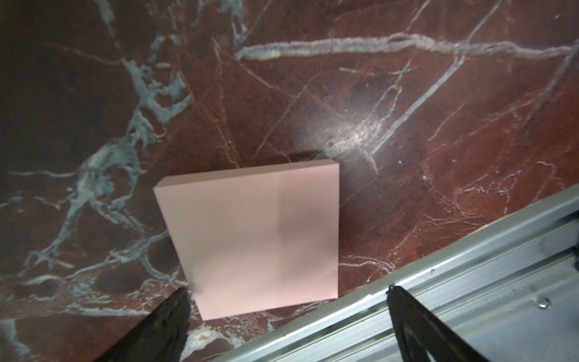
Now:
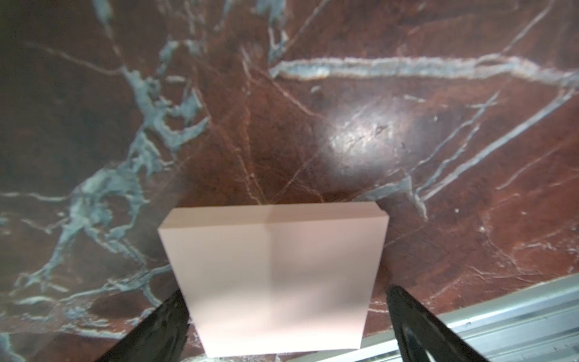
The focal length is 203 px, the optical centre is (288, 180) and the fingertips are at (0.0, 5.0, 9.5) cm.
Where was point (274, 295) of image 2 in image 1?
[260, 254]
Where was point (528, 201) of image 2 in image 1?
[455, 150]
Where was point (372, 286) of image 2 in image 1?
[337, 235]
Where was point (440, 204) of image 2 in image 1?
[385, 157]
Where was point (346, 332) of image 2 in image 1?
[326, 286]
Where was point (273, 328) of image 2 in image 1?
[263, 289]
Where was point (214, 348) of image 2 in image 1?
[209, 314]
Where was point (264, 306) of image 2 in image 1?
[251, 267]
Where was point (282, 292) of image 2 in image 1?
[265, 250]
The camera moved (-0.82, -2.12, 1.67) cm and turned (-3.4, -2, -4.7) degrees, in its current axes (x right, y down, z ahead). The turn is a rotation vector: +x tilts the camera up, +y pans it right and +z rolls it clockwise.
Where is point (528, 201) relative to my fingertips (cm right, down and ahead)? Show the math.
Same point in image 1: (455, 150)
Lens distortion: small
Corrected for the turn = (455, 150) rotated by (3.4, 2, 4.7) degrees = (471, 151)
Shift in x = 471 - 528 = -57 px
Pixels from centre = 471 - 288 = 183 px
Depth = (focal length * move right - pixels from centre * move ahead) / shift = (203 * (-0.82) - 183 * 1.67) / (-57) = (-166.46 - 305.61) / (-57) = -472.07 / (-57) = 8.3 cm
Right of the camera = (x - centre x) * depth / focal length = (528 - 288) * 8.3 / 203 = 9.8 cm
Down from the camera = (y - centre y) * depth / focal length = (201 - 180) * 8.3 / 203 = 0.9 cm
Offset = (right, down, depth) - fingertips = (9.8, 0.9, 8.3) - (0.0, 5.0, 9.5) = (9.8, -4.1, -1.2) cm
Between the fingers? no
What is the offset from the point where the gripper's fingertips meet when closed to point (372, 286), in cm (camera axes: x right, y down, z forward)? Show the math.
Same point in image 1: (337, 235)
Lens distortion: small
Corrected for the turn = (337, 235) rotated by (3.4, 2, 4.7) degrees = (340, 227)
Shift in y = 227 - 286 = -59 px
Pixels from centre = 227 - 180 = 47 px
Depth = (focal length * move down - pixels from centre * move ahead) / shift = (203 * (-2.12) - 47 * 1.67) / (-59) = (-430.36 - 78.49) / (-59) = -508.85 / (-59) = 8.6 cm
Right of the camera ≈ 3.5 cm
Down from the camera ≈ 4.2 cm
Offset = (right, down, depth) - fingertips = (3.5, 4.2, 8.6) - (0.0, 5.0, 9.5) = (3.5, -0.8, -0.9) cm
Between the fingers? maybe
